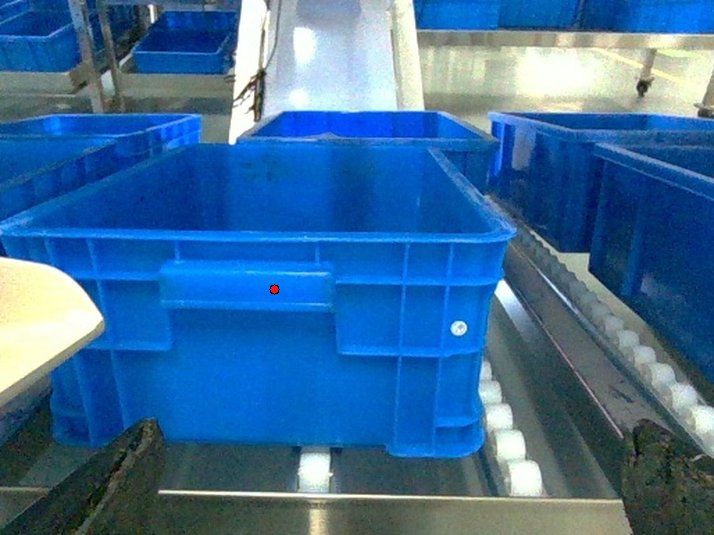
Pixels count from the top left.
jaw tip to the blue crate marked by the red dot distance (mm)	230
